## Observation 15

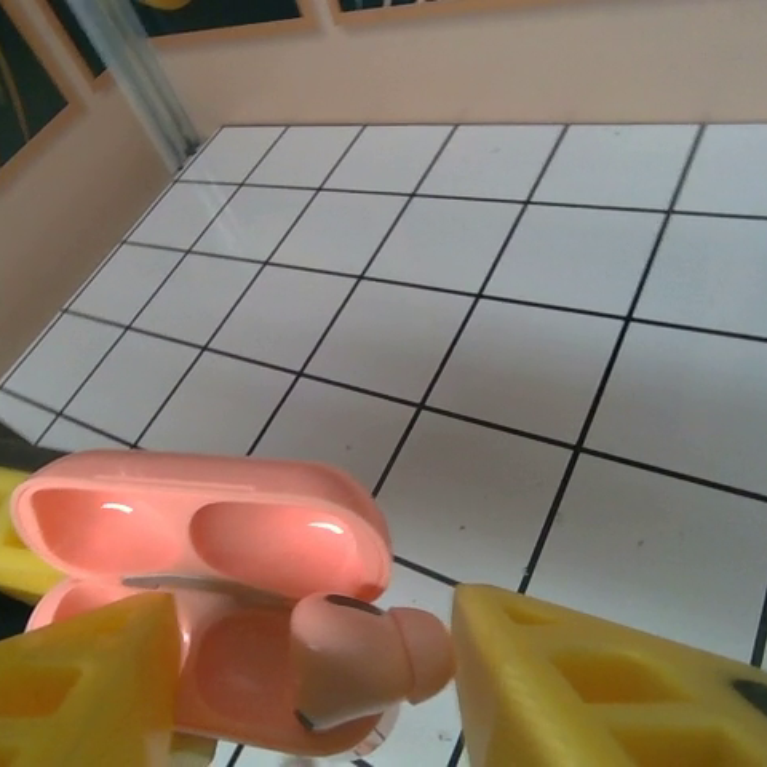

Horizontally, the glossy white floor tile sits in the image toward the right.
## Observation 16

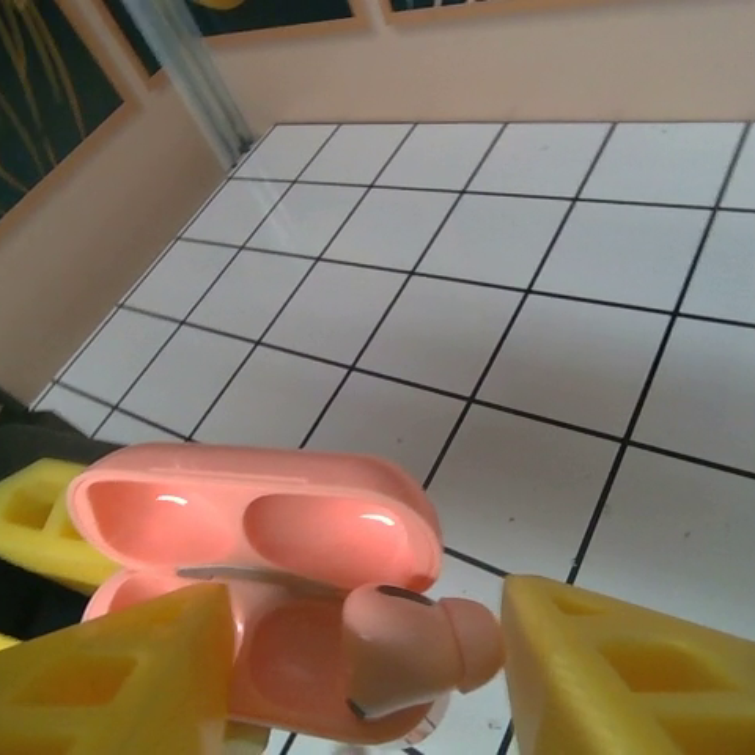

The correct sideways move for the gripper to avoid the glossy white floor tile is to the left.
